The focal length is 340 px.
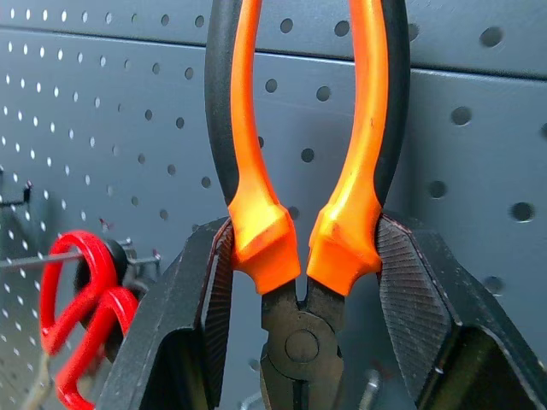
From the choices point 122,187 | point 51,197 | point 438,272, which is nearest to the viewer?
point 438,272

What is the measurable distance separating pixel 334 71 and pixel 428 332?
0.337 ft

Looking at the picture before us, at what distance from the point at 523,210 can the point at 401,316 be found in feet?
0.22

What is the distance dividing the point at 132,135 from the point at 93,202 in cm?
5.8

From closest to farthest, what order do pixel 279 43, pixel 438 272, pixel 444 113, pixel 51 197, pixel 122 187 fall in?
1. pixel 438 272
2. pixel 444 113
3. pixel 279 43
4. pixel 122 187
5. pixel 51 197

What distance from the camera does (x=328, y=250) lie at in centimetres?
8.4

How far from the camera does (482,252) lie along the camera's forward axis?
4.56 inches

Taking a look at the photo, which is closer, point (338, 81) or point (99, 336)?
point (338, 81)

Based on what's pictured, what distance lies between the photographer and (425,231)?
0.250ft

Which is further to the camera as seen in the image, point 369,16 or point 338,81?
point 338,81

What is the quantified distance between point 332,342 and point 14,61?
30.6 cm

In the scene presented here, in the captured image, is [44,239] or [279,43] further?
[44,239]

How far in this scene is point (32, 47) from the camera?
9.53 inches

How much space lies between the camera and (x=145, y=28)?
0.604 feet

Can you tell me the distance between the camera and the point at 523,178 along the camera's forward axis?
0.352 feet

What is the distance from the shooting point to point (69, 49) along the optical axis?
0.22 metres

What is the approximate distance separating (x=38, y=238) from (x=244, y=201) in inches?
9.66

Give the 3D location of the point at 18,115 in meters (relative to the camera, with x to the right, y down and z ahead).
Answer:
(-0.194, -0.069, 0.258)

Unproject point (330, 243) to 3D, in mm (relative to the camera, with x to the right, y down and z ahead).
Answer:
(15, 10, 83)

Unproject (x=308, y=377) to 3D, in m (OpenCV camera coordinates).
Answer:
(0.011, 0.047, 0.090)

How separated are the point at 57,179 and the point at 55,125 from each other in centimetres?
3.8

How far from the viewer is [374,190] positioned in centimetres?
8.4

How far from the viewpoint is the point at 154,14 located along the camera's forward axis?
180 millimetres
